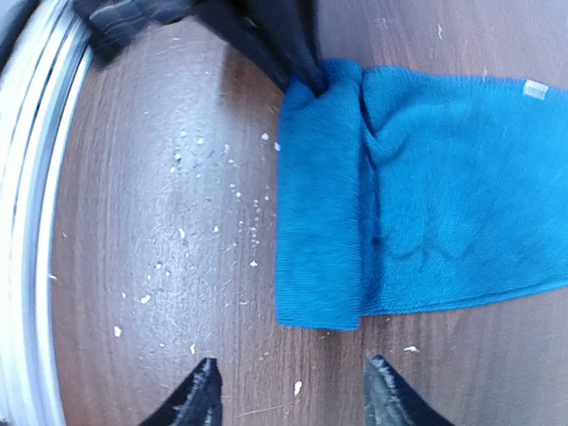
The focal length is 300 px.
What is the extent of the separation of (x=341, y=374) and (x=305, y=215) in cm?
9.5

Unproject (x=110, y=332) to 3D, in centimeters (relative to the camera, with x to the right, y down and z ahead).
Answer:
(-11.5, 7.9, 16.1)

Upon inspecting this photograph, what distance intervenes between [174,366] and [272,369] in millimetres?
60

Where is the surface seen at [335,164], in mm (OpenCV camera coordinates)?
(21, -21, 132)

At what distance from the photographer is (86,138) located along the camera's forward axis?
0.183 m

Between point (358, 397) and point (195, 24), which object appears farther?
point (195, 24)

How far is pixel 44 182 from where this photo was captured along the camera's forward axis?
0.591 ft

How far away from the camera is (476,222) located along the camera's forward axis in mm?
152

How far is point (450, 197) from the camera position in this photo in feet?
0.506

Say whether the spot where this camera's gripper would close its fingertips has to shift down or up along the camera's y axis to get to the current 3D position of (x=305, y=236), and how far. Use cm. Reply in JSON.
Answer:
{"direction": "up", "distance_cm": 4.4}

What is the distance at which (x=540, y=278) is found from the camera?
5.62 inches

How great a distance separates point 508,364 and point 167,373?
0.220 m

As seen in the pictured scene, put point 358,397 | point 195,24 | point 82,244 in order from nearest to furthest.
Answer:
1. point 358,397
2. point 82,244
3. point 195,24

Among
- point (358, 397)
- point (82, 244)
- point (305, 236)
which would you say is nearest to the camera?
point (305, 236)

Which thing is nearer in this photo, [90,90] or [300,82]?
[300,82]

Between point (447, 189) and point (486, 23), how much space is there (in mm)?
170

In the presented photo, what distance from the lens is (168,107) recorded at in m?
0.182

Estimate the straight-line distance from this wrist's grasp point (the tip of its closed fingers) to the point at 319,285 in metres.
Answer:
0.039

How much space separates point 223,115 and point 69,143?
0.416 ft

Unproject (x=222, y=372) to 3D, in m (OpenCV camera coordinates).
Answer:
(-0.038, 0.093, 0.155)

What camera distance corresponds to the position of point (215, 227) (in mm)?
168

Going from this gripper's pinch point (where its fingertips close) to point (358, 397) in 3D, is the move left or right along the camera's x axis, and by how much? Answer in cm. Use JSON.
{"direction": "right", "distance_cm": 3.9}

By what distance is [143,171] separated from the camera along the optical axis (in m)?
0.176

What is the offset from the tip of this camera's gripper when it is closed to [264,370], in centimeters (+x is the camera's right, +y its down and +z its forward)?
(-1.5, 3.6, 6.2)

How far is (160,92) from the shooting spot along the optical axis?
7.27 inches

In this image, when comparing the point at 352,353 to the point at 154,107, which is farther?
the point at 154,107

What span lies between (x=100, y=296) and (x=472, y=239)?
232 millimetres
